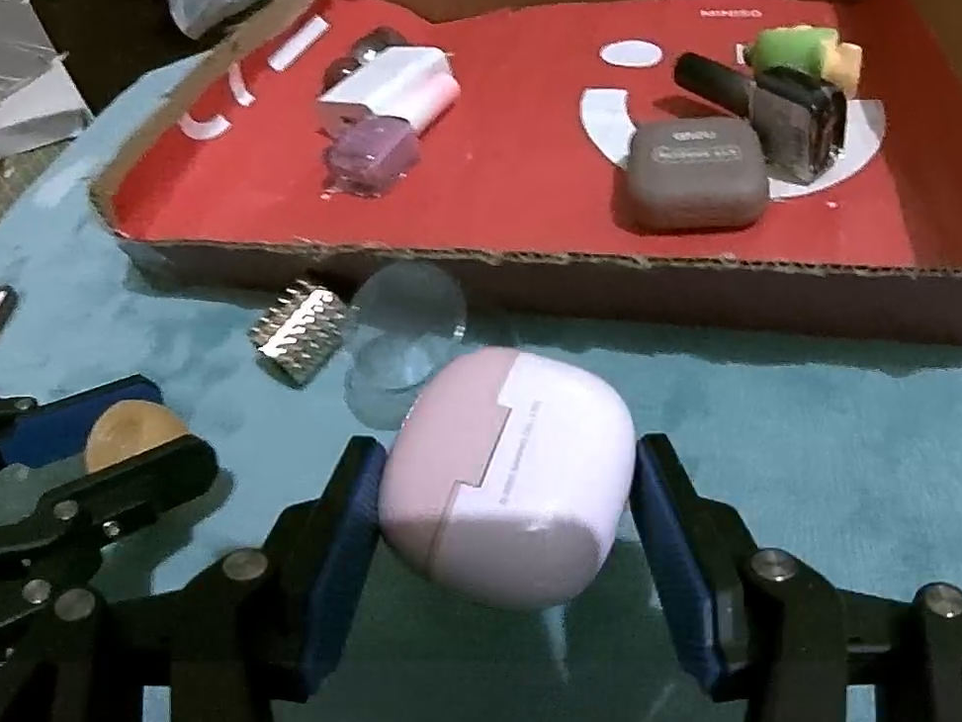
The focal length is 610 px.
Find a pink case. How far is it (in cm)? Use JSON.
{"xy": [505, 481], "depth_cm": 10.1}
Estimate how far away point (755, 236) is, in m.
0.189
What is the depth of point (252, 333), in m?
0.190
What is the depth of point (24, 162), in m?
0.761
